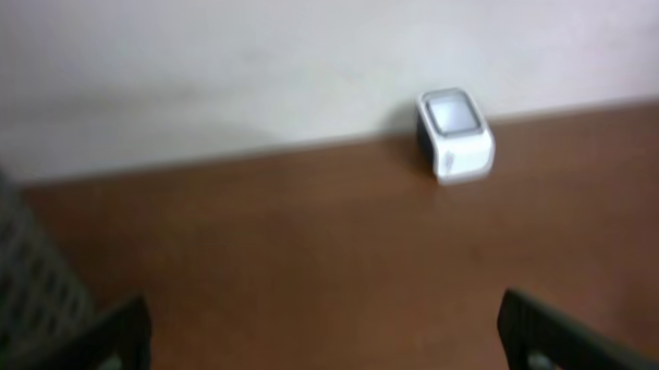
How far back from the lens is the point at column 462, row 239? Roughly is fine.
47cm
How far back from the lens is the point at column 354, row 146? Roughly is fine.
63cm
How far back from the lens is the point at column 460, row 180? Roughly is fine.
55cm
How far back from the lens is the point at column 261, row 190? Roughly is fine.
57cm
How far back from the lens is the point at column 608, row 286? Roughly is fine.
41cm
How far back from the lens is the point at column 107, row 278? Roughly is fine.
46cm
